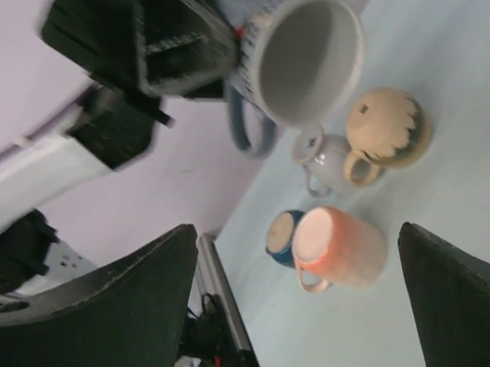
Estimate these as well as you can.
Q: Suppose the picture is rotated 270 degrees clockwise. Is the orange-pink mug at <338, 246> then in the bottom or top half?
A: Top
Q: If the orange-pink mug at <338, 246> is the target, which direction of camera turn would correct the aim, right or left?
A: Right
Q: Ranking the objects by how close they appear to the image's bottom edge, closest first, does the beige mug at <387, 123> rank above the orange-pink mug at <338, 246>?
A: No
